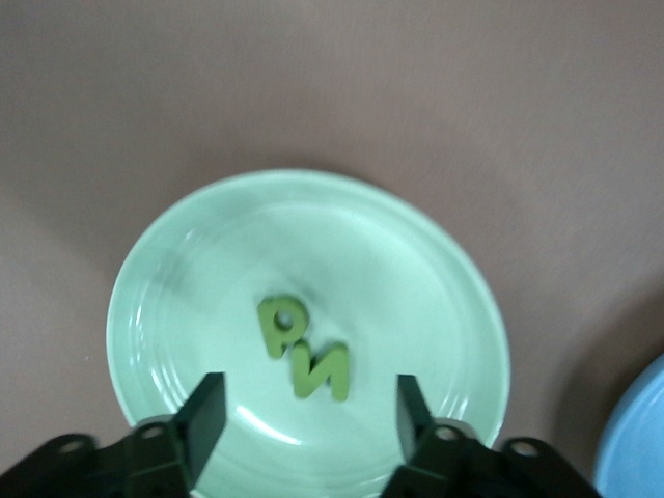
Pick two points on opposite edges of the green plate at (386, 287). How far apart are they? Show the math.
Actual size ≈ 18.9 cm
Opposite edges: (107, 334), (504, 334)
Size in the image = 504 - 107 = 397 px
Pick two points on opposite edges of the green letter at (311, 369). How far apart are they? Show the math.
Actual size ≈ 2.9 cm
Opposite edges: (291, 368), (348, 373)
Size in the image = √((348 - 291)² + (373 - 368)²) = 57 px
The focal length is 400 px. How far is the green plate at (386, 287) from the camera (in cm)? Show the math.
Depth = focal length × actual size / size in the image = 400 × 18.9 / 397 = 19.0 cm
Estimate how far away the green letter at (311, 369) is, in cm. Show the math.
Depth = focal length × actual size / size in the image = 400 × 2.9 / 57 = 20.4 cm
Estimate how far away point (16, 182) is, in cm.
21.6
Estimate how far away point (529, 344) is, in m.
0.200
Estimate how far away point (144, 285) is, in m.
0.199
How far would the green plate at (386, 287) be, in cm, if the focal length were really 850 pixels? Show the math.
Depth = focal length × actual size / size in the image = 850 × 18.9 / 397 = 40.5 cm
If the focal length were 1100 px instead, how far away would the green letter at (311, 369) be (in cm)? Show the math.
Depth = focal length × actual size / size in the image = 1100 × 2.9 / 57 = 56.0 cm
